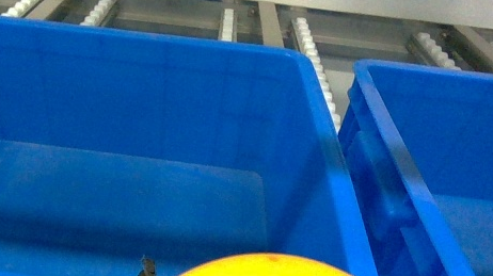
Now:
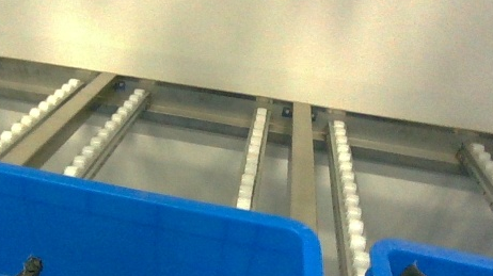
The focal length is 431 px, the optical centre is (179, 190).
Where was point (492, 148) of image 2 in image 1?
[436, 36]
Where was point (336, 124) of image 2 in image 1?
[299, 20]
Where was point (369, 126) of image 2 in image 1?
[328, 22]
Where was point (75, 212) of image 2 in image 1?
[88, 60]
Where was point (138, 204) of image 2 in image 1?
[149, 44]
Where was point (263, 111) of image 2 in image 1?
[230, 11]
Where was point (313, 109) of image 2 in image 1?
[277, 7]
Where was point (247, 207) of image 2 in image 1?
hidden
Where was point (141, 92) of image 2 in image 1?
out of view
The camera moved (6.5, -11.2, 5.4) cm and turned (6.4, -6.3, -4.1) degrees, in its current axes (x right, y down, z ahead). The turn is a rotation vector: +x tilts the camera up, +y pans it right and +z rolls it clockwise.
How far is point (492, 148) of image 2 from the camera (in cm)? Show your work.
In image 1: (436, 36)
Lens distortion: small
Without the rotation = (436, 36) rotated by (-6.4, 6.3, 4.1) degrees = (505, 100)
Parallax in y = 100 − 148 = -48 px
Pixels from centre = 100 − 190 = -90 px
Depth = (focal length × move down − pixels from centre × move ahead) ÷ parallax = (431 × (-11.2) − (-90) × 5.4) ÷ (-48) = (-4827.2 − (-486)) ÷ (-48) = -4341.2 ÷ (-48) = 90.4 cm
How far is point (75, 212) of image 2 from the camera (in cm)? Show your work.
In image 1: (88, 60)
Lens distortion: small
Without the rotation = (88, 60) rotated by (-6.4, 6.3, 4.1) degrees = (146, 108)
Parallax in y = 108 − 212 = -104 px
Pixels from centre = 108 − 190 = -82 px
Depth = (focal length × move down − pixels from centre × move ahead) ÷ parallax = (431 × (-11.2) − (-82) × 5.4) ÷ (-104) = (-4827.2 − (-442.8)) ÷ (-104) = -4384.4 ÷ (-104) = 42.2 cm
